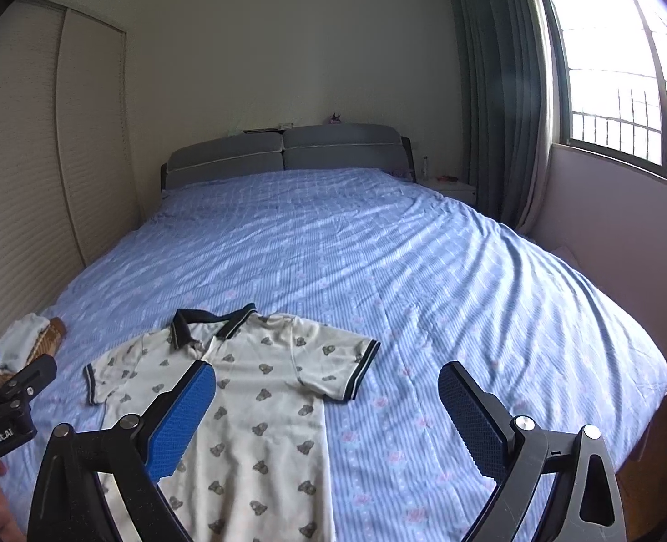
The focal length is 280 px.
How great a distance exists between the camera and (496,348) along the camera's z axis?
411 millimetres

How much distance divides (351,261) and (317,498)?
0.544 meters

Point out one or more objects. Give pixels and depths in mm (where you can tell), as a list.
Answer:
- window (618, 94)
- bedspread (413, 263): 684 mm

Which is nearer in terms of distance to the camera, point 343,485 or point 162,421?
point 162,421

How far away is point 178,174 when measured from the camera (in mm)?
1739

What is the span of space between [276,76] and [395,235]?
1831 millimetres

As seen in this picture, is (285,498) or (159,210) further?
(159,210)

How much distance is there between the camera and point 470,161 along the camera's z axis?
210.0 cm

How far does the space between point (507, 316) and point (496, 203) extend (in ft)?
5.800

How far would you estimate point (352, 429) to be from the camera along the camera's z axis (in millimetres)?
322

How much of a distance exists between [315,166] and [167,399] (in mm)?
1894

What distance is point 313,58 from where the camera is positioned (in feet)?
5.803

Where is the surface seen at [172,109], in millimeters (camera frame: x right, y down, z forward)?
(-1311, -1350, 1752)

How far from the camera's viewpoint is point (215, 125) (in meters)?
1.893

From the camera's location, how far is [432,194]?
1.435 metres

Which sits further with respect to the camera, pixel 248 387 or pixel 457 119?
pixel 457 119

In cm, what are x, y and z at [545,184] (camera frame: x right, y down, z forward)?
(132.0, -54.6, 131.6)

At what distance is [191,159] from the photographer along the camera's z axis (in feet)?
5.769
